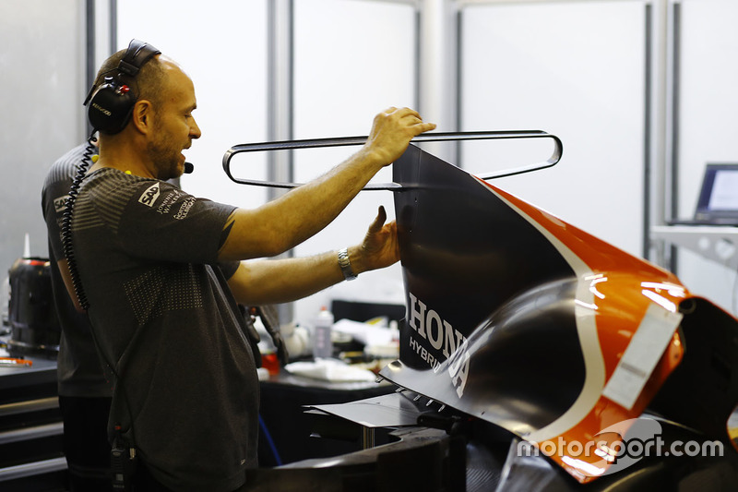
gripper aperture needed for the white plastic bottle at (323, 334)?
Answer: 6 cm
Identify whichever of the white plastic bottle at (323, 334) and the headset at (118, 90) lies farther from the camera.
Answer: the white plastic bottle
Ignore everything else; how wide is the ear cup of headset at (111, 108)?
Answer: 8 cm
